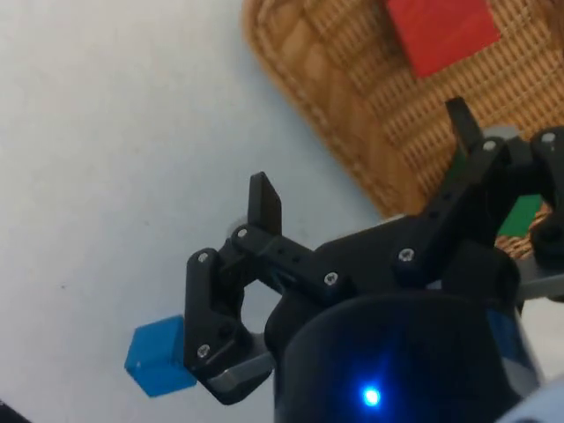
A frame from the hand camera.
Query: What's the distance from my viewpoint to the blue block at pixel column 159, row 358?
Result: About 0.485 m
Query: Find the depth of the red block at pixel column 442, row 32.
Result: About 0.293 m
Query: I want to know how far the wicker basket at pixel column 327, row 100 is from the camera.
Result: About 0.343 m
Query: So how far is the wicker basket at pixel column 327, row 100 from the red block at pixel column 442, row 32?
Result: About 0.081 m
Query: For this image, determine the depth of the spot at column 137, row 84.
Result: About 0.387 m
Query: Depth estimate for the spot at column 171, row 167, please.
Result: About 0.427 m
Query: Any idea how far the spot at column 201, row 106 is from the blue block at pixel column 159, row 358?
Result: About 0.232 m
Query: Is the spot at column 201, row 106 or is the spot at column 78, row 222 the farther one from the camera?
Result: The spot at column 78, row 222
